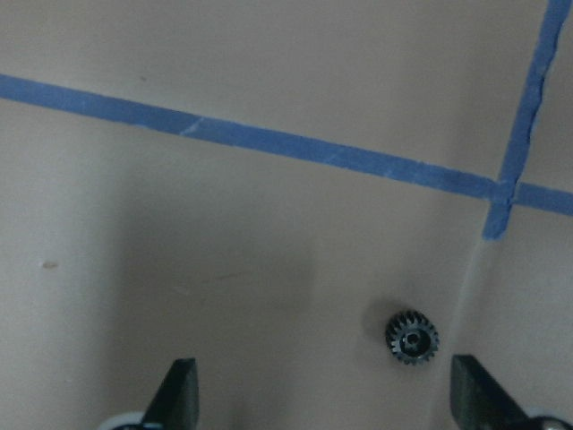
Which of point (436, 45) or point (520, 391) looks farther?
point (520, 391)

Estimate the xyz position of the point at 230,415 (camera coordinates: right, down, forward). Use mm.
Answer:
(-28, 94, 197)

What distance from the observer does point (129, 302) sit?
0.190 metres

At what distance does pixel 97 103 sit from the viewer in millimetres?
178

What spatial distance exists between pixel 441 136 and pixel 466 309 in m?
0.079

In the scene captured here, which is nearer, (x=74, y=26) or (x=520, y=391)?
(x=74, y=26)

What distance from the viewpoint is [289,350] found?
19.3cm

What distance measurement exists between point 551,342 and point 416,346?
2.54 inches

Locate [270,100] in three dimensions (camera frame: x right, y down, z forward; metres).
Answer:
(-0.008, -0.050, 0.178)

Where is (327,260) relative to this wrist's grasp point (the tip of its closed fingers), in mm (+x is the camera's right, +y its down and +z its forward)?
(5, -38, 27)

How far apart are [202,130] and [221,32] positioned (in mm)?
41

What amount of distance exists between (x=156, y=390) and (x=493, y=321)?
0.160 meters

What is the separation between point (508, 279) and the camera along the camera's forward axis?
0.188 m

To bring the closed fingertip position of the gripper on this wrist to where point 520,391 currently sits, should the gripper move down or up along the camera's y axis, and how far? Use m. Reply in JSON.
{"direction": "down", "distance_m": 0.025}

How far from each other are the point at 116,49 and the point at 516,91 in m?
0.171

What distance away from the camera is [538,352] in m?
0.192

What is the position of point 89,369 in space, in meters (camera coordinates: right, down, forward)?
(-0.093, 0.072, 0.194)

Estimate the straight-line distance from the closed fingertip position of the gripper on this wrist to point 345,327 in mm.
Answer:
34

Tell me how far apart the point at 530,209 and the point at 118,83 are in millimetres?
187

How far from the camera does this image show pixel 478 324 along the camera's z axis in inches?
7.50

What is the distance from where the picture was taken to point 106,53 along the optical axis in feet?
0.577

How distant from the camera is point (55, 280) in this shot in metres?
0.189

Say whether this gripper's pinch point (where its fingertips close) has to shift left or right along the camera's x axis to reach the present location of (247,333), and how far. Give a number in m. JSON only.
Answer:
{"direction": "left", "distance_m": 0.032}

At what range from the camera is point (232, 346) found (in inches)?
7.58
